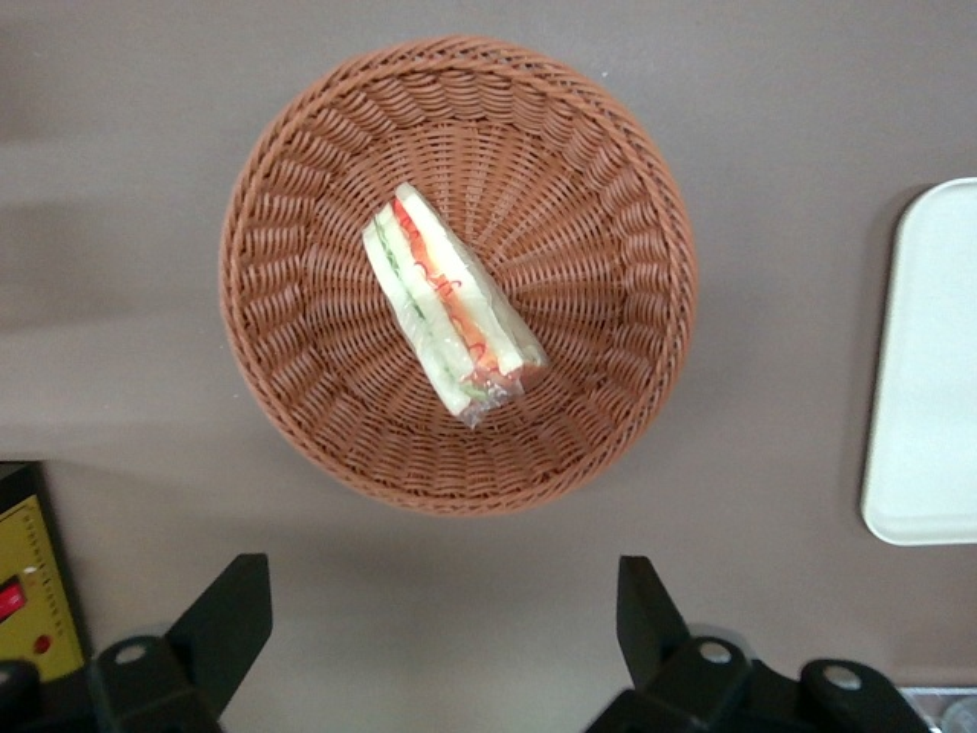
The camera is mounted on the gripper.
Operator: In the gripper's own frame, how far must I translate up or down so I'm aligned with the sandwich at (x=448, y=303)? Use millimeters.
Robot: 64 millimeters up
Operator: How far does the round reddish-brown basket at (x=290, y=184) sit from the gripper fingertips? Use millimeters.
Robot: 286 millimeters
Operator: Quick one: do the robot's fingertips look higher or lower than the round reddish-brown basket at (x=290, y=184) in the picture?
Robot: lower
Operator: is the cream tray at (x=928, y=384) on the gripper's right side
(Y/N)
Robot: Y
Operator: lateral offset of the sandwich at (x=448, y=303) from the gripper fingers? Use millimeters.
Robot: 11 millimeters to the left
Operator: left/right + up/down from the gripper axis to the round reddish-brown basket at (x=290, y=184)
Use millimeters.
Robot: 111 millimeters to the left, 134 millimeters up
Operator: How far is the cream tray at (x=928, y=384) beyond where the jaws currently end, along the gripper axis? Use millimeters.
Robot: 257 millimeters
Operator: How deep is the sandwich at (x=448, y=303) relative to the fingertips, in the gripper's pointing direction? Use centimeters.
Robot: 16.9 centimeters
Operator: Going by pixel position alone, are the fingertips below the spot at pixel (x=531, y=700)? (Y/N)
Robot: N
